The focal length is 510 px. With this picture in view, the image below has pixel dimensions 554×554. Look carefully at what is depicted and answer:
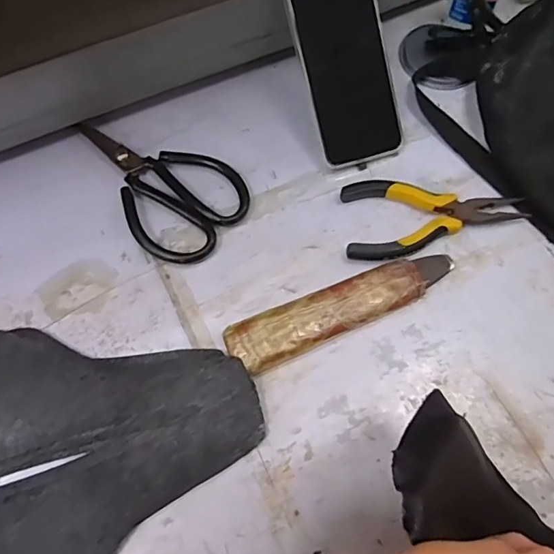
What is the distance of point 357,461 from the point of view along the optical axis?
36.2 cm

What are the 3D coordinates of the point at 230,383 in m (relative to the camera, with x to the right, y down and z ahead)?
(-0.034, 0.078, 0.374)

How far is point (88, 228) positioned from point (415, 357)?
0.287m

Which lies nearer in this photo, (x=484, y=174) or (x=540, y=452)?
(x=540, y=452)

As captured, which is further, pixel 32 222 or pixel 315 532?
pixel 32 222

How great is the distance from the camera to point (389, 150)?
0.456 m

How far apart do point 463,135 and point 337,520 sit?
0.346 meters

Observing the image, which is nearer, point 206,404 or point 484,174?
point 206,404

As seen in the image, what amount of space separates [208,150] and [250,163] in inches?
1.59

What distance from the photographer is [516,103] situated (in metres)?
0.418

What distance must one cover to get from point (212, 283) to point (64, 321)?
0.383ft

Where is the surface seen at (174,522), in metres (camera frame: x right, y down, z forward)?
(-0.070, 0.167, 0.351)

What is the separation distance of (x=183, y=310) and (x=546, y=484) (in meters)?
0.297

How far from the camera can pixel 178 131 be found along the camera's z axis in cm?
46.4

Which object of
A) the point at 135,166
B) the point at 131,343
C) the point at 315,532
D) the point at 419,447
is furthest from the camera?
the point at 135,166

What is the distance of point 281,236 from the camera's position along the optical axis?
42.8cm

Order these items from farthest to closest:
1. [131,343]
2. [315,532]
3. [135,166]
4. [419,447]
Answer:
[135,166] → [131,343] → [315,532] → [419,447]

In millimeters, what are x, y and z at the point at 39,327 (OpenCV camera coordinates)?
(-182, 39, 399)

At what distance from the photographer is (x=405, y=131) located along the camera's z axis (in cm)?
46.3

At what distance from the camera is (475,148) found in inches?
17.81

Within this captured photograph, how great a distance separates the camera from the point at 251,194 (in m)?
0.441

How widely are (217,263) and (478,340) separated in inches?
8.65

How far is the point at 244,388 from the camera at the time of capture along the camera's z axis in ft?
1.214
